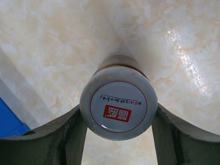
> Edge to edge, how wide is the white cap at column 118, row 103?
A) 1.6 centimeters B) 6.0 centimeters C) 3.1 centimeters
B
